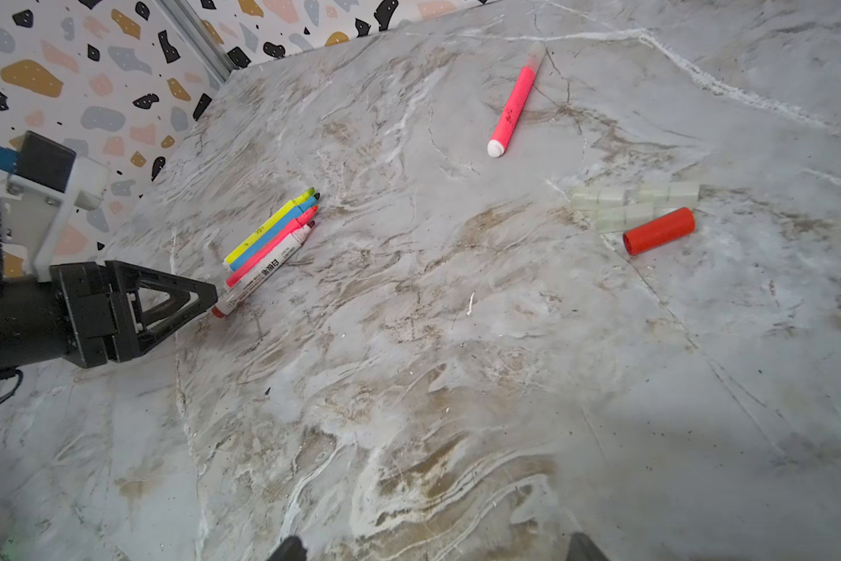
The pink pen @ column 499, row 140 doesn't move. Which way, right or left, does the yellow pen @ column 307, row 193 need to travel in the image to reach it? Right
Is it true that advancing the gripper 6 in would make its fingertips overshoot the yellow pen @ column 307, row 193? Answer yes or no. No
